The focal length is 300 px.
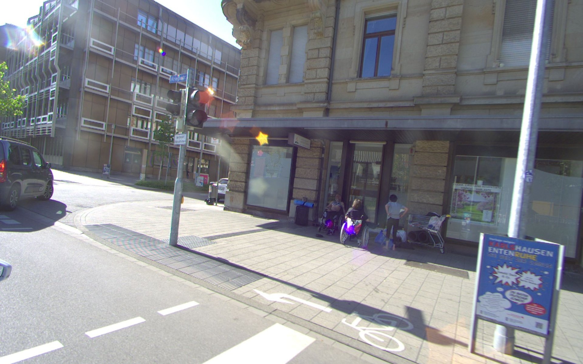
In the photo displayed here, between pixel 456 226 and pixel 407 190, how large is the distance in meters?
3.25

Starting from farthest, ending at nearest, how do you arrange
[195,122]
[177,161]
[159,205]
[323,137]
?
[177,161], [159,205], [323,137], [195,122]

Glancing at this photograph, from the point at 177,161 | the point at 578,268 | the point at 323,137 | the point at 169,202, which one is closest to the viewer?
the point at 578,268

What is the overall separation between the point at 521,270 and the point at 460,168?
13.4 metres

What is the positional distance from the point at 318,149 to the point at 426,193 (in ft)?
12.7

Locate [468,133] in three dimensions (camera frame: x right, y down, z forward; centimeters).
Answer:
(449, -140, 766)

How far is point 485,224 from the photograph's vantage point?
8.56 m

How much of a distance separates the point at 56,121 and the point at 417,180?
3643 cm

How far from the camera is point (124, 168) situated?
36.2 m

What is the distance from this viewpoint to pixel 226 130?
11.5 meters

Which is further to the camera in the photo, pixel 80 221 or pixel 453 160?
pixel 453 160

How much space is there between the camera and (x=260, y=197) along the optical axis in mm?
12178

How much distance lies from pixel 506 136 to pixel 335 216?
16.1 ft

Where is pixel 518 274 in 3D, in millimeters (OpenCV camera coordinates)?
(2296, 825, 3049)

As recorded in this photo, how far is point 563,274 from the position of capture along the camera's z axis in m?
2.84

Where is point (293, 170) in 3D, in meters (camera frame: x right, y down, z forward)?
(0.03, -0.72, 11.35)

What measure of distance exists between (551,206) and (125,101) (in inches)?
1524

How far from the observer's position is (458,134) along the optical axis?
820cm

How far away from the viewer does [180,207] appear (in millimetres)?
6174

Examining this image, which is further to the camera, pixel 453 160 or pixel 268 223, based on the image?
pixel 268 223

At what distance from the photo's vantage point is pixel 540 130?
10.6 feet

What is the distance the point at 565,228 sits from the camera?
748cm

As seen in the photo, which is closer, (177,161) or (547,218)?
(547,218)
